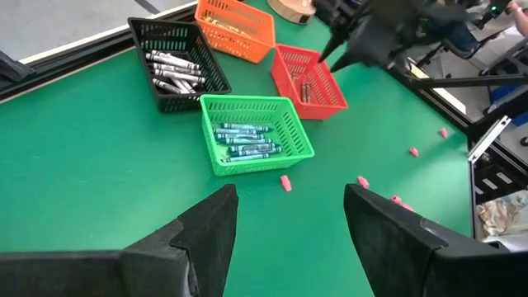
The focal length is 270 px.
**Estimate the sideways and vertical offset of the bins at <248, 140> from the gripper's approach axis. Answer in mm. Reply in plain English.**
In the gripper frame, pointing the fingers straight at the bins at <248, 140> calls for a shift of 40mm left and 76mm down.

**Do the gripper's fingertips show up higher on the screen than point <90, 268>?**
Yes.

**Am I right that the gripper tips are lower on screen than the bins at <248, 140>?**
Yes.

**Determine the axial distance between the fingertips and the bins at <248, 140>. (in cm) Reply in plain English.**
The gripper's remaining advance to be level with the bins at <248, 140> is 31.1cm.

